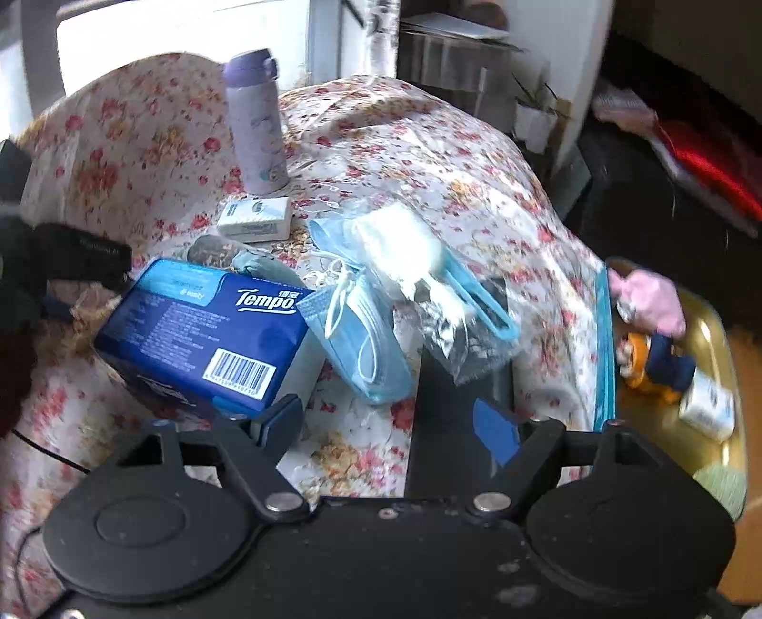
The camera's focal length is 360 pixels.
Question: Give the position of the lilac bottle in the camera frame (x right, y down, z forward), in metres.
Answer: [-0.147, -0.255, 0.294]

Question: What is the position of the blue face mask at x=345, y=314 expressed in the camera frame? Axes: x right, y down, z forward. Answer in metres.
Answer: [-0.023, 0.001, 0.188]

